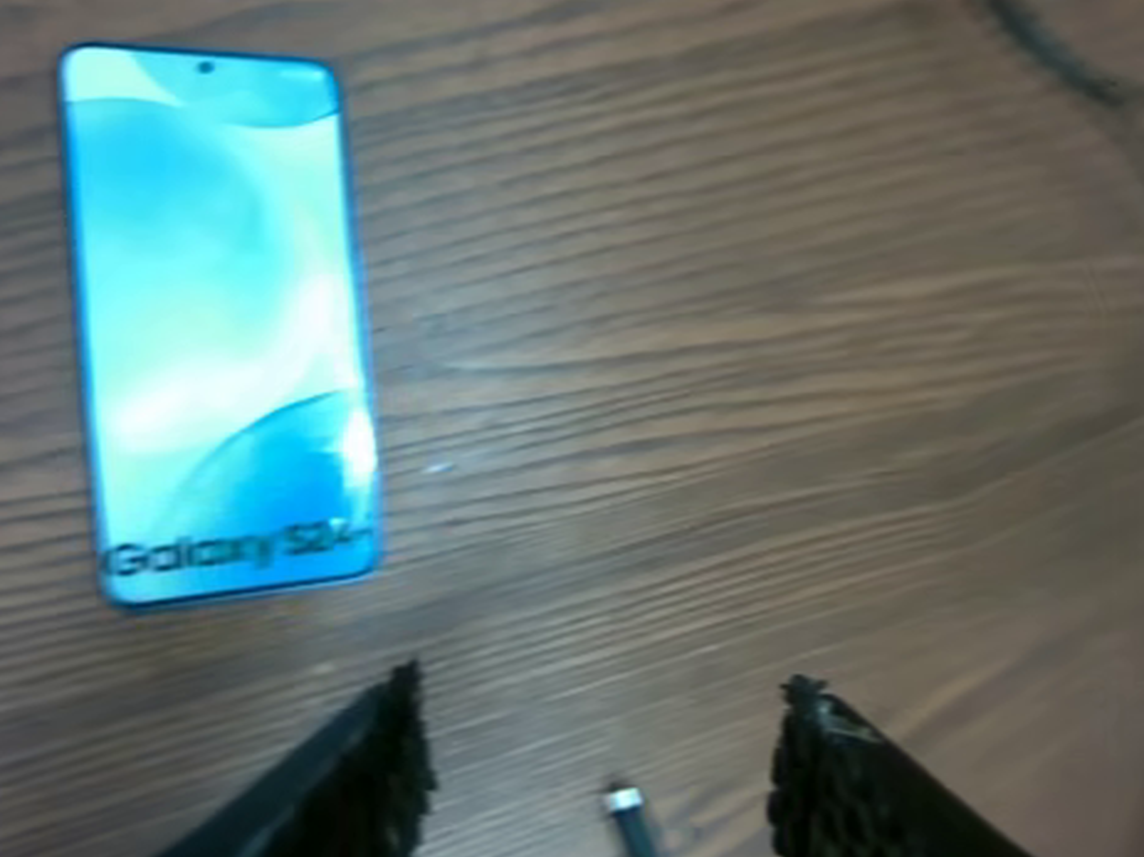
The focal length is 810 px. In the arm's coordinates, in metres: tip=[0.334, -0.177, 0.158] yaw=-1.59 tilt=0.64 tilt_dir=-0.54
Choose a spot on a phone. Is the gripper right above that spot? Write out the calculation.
Phone: at (216, 319)
Going straight down, the gripper lands at: (421, 591)
Error right in the image ≈ -0.062 m
Error up in the image ≈ 0.078 m
Image right, in the arm's axes = (cos(yaw), sin(yaw)) = (cos(-1.59), sin(-1.59)) = (-0.019, -1.000)
Image up, in the arm's axes = (-sin(yaw), cos(yaw)) = (1.000, -0.019)
Move = error right × image right + error up × image up = -0.062 × (-0.019, -1.000) + 0.078 × (1.000, -0.019) = (0.079, 0.061) m
Goal = tip + move = (0.334, -0.177) + (0.079, 0.061) = (0.413, -0.116) m
Length of the move = √(0.079² + 0.061²) = 0.100 m
Lined up (within 0.02 m)? 0.100 ≥ 0.02, so no
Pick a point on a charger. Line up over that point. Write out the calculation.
Charger: at (628, 816)
Going straight down, the gripper lands at: (421, 591)
Error right in the image ≈ 0.071 m
Error up in the image ≈ -0.077 m
Image right, in the arm's axes = (cos(yaw), sin(yaw)) = (cos(-1.59), sin(-1.59)) = (-0.019, -1.000)
Image up, in the arm's axes = (-sin(yaw), cos(yaw)) = (1.000, -0.019)
Move = error right × image right + error up × image up = 0.071 × (-0.019, -1.000) + (-0.077) × (1.000, -0.019) = (-0.078, -0.070) m
Goal = tip + move = (0.334, -0.177) + (-0.078, -0.070) = (0.256, -0.247) m
Length of the move = √((-0.078)² + (-0.070)²) = 0.105 m
Lined up already (within 0.02 m)? 0.105 ≥ 0.02, so no
